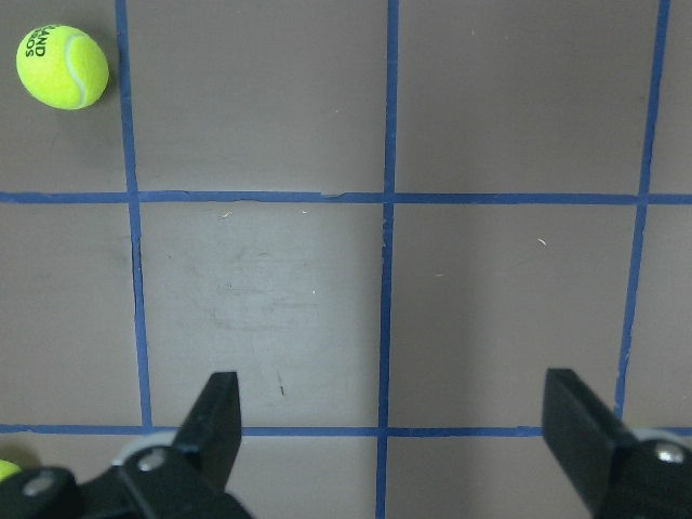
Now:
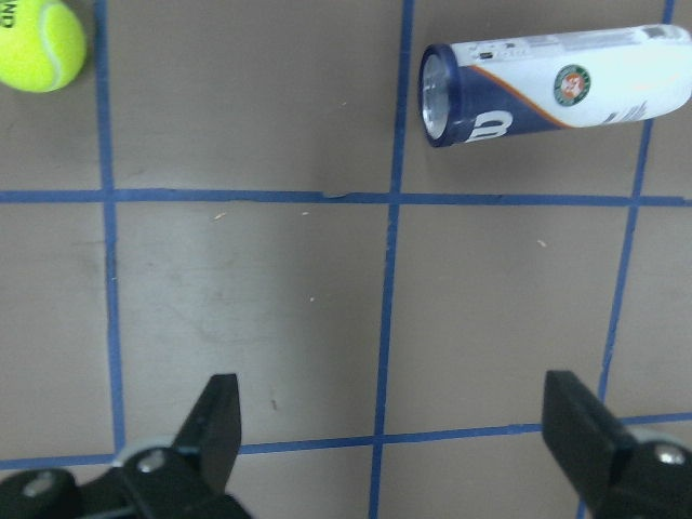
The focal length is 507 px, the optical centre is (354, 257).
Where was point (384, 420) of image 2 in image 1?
[387, 412]
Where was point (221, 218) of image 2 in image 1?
[229, 217]
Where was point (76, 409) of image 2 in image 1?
[109, 384]
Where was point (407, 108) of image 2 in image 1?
[397, 114]
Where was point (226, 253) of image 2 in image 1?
[234, 248]
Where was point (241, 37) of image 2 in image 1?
[244, 53]
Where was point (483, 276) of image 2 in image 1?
[482, 273]
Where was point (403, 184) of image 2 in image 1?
[397, 184]
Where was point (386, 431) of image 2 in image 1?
[390, 424]
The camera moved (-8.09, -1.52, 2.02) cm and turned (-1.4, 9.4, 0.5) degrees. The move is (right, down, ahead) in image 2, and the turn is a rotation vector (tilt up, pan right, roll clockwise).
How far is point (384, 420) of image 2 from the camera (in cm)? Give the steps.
In image 1: (387, 412)
Lens distortion: small
Without the rotation = (387, 412) rotated by (1.4, -9.4, -0.5) degrees = (305, 399)
Shift in x = 305 - 384 = -79 px
Pixels from centre = 305 - 354 = -49 px
Depth = (focal length * move right - pixels from centre * move ahead) / shift = (507 * (-8.09) - (-49) * 2.02) / (-79) = (-4101.63 - (-98.98)) / (-79) = -4002.65 / (-79) = 50.7 cm
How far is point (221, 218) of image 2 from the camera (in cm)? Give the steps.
In image 1: (229, 217)
Lens distortion: small
Without the rotation = (229, 217) rotated by (1.4, -9.4, -0.5) degrees = (135, 203)
Shift in x = 135 - 221 = -86 px
Pixels from centre = 135 - 354 = -219 px
Depth = (focal length * move right - pixels from centre * move ahead) / shift = (507 * (-8.09) - (-219) * 2.02) / (-86) = (-4101.63 - (-442.38)) / (-86) = -3659.25 / (-86) = 42.5 cm
